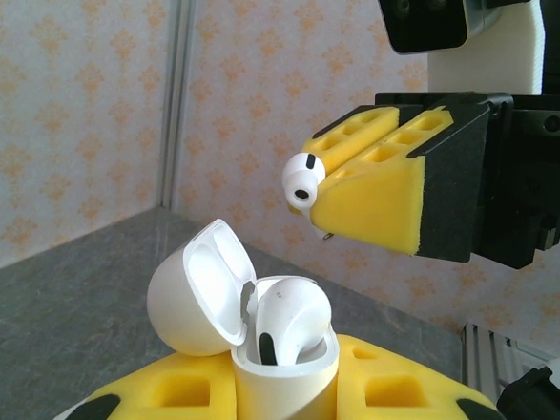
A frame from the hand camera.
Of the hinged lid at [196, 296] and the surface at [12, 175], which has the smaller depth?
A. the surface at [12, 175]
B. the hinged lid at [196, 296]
B

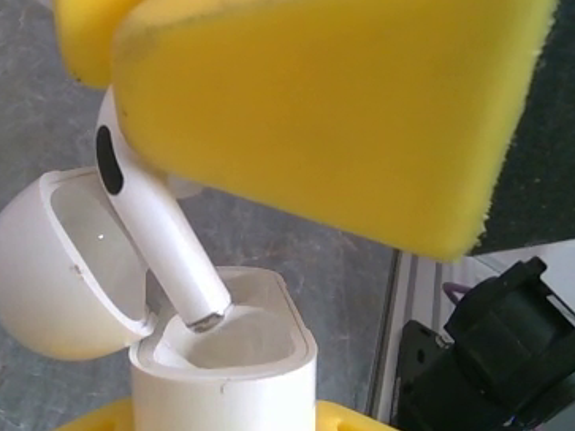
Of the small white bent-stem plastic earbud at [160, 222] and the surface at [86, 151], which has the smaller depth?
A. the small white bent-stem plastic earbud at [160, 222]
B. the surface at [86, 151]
A

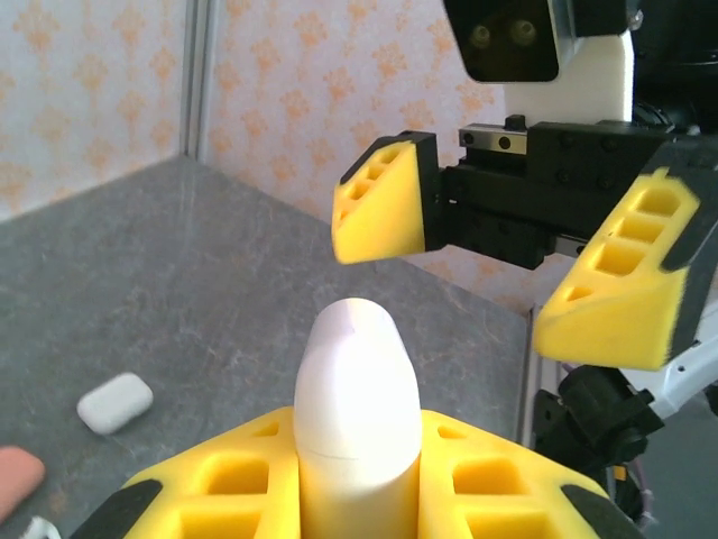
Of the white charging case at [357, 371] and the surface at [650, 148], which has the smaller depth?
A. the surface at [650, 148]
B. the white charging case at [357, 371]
B

